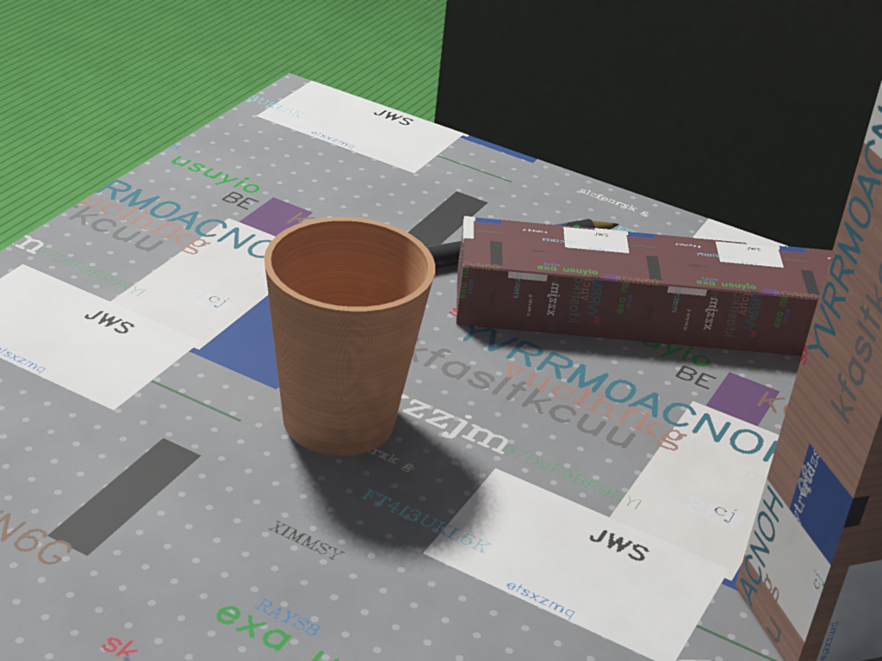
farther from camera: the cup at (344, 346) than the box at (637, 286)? Nope
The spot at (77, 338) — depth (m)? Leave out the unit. 0.746
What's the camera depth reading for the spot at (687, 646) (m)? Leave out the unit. 0.616
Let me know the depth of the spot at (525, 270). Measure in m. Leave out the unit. 0.766
